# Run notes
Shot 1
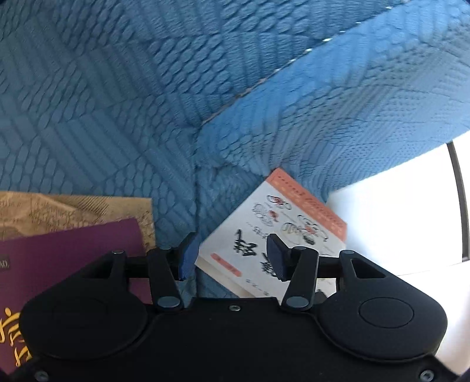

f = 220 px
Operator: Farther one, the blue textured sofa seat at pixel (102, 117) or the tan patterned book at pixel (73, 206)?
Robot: The farther one is the blue textured sofa seat.
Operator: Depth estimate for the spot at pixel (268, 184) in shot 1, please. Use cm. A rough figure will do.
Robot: Roughly 26 cm from the viewpoint.
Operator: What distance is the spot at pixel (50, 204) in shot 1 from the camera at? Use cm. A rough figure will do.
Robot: I'd estimate 9 cm.
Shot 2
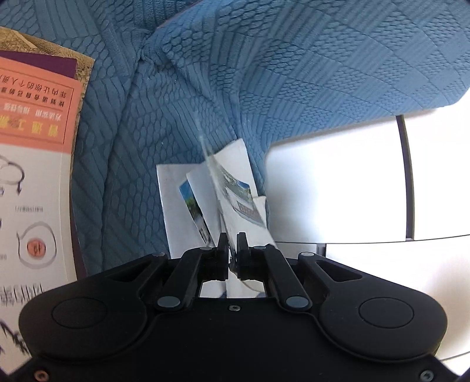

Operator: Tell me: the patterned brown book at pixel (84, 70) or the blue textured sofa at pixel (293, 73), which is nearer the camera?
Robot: The patterned brown book.
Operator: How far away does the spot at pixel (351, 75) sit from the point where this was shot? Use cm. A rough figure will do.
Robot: Somewhere near 23 cm.
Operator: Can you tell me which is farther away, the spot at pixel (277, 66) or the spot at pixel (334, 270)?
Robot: The spot at pixel (277, 66) is farther.
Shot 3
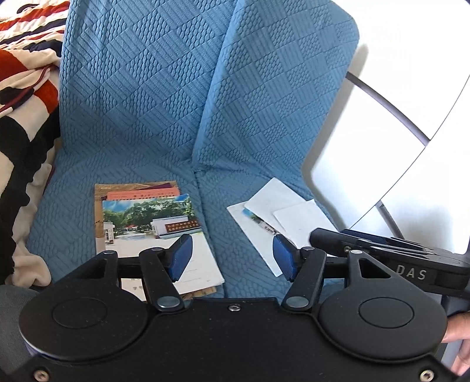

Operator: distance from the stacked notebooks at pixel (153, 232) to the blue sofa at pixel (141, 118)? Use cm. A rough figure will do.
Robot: About 27 cm.
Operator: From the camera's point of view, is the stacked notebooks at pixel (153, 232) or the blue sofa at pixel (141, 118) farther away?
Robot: The blue sofa is the more distant one.
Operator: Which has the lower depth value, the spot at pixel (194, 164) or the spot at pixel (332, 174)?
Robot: Closer: the spot at pixel (194, 164)
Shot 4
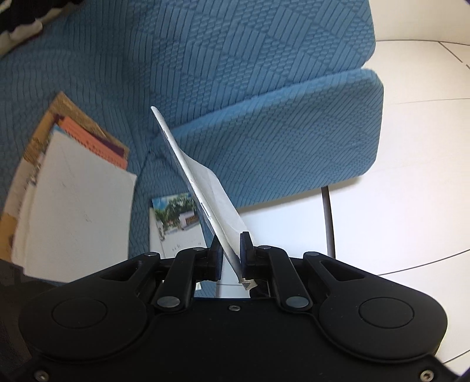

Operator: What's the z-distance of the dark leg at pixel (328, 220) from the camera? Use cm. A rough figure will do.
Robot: It's 66 cm away.
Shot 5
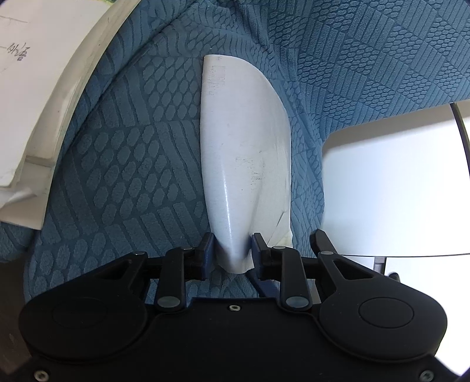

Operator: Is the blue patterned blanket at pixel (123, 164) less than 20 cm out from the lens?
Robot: yes
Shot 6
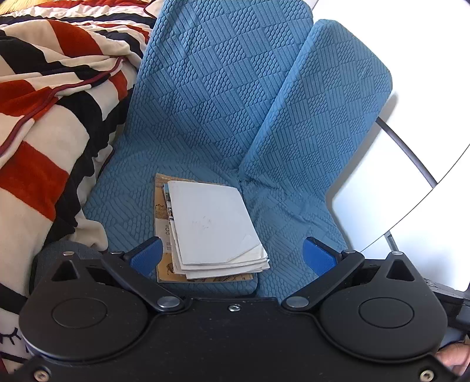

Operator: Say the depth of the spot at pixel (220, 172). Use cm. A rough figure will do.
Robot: The depth is 61 cm.
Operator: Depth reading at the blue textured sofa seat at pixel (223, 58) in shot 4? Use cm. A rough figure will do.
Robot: Around 34 cm.
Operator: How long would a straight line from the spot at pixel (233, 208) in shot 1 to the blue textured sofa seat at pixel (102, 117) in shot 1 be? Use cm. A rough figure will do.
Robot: 15 cm or so.
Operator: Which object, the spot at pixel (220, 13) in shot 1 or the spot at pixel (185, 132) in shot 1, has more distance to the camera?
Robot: The spot at pixel (185, 132) in shot 1 is the farther one.
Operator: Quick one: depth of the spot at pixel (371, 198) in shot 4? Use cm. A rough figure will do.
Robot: 61 cm, roughly.
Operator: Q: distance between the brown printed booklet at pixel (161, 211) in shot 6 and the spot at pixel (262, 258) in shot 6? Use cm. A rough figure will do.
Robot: My estimate is 22 cm.
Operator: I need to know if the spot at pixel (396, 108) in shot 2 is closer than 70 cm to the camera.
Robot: yes
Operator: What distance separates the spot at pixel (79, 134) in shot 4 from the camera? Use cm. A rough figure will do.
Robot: I'd say 25 cm.
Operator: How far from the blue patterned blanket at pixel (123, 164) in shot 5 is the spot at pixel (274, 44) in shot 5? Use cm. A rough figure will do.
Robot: It comes to 27 cm.
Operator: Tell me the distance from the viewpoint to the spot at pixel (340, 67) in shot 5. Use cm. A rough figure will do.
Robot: The spot at pixel (340, 67) in shot 5 sits about 27 cm away.
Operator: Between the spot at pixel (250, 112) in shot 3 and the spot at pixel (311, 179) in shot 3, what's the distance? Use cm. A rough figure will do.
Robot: About 39 cm apart.
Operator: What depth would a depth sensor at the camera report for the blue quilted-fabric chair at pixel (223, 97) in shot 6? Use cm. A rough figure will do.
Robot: Around 52 cm.
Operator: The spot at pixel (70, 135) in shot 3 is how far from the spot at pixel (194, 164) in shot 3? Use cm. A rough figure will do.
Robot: Close to 33 cm.
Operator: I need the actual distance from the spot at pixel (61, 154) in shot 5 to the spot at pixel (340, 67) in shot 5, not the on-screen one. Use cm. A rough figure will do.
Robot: The distance is about 36 cm.
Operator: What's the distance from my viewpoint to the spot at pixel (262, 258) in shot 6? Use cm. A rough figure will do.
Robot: Roughly 40 cm from the viewpoint.
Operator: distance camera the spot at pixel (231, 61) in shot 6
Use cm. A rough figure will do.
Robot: Around 46 cm.
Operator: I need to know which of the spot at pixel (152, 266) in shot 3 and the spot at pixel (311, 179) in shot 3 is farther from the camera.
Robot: I'd go with the spot at pixel (311, 179) in shot 3.
